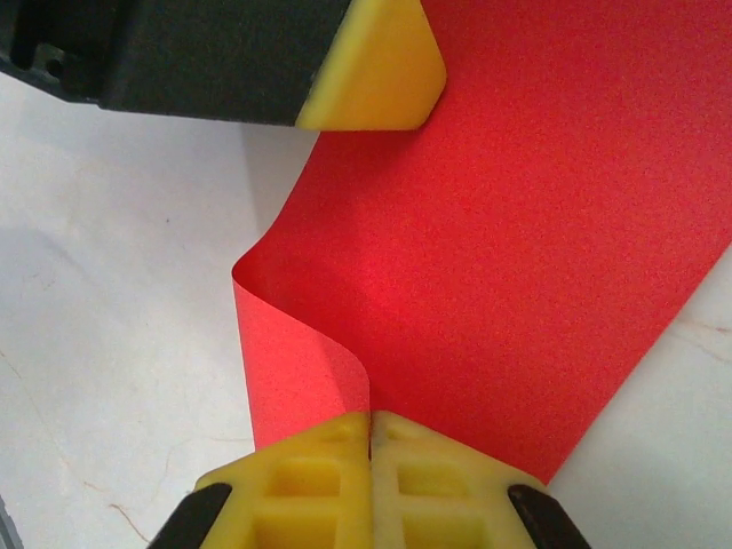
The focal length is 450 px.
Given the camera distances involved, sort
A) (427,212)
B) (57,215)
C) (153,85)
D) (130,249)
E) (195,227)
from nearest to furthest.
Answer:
(153,85)
(427,212)
(195,227)
(130,249)
(57,215)

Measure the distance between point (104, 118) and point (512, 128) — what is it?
0.182 metres

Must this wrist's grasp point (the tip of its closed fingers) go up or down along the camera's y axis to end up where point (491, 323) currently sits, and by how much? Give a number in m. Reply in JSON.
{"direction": "up", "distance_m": 0.023}

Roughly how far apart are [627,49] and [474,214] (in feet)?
0.144

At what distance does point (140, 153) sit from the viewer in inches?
7.10

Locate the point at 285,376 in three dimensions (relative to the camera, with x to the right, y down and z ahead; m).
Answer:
(-0.021, 0.027, 0.120)

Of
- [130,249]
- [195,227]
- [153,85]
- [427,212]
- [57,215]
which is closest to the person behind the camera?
[153,85]

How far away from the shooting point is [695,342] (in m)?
0.080

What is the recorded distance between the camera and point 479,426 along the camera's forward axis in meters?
0.099

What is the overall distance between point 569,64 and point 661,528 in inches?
3.63

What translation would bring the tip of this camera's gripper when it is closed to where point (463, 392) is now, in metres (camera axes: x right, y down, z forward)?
(0.021, -0.007, 0.007)

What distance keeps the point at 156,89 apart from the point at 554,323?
0.087m

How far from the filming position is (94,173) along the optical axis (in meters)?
0.199

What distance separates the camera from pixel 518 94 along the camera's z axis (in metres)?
0.099

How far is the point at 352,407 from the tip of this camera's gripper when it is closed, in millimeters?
14

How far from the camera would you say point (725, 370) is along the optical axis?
78 mm

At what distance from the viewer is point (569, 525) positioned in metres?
0.055

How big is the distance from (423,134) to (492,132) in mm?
17

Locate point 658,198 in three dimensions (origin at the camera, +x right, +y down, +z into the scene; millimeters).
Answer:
(55, -14, 84)

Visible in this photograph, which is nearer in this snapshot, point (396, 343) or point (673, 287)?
point (673, 287)

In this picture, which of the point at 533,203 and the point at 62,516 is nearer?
the point at 533,203

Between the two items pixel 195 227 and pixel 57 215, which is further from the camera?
pixel 57 215

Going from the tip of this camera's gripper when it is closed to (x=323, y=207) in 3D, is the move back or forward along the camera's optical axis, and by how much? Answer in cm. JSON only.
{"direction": "forward", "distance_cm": 3.2}

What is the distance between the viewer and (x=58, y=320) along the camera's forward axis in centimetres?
20.6

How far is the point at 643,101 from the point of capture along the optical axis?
0.086 m

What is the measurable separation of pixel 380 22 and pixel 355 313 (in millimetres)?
66

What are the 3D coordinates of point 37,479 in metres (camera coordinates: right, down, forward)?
(-0.151, 0.095, 0.205)
